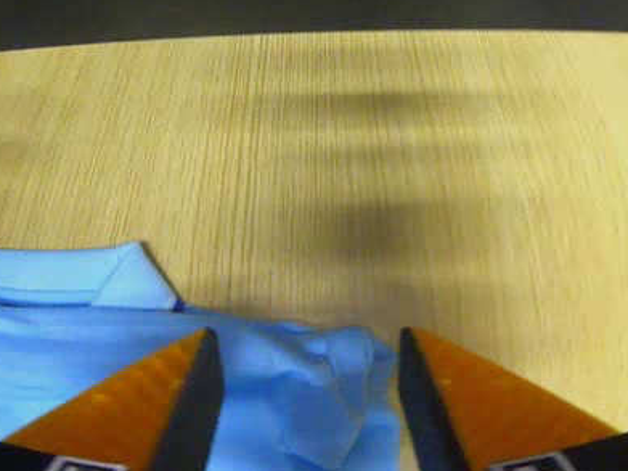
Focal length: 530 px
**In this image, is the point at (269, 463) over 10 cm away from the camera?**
Yes

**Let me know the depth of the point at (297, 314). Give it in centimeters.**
22.2

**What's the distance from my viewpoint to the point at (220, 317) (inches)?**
8.6

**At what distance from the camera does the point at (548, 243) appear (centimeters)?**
22.8

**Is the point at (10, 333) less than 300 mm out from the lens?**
Yes

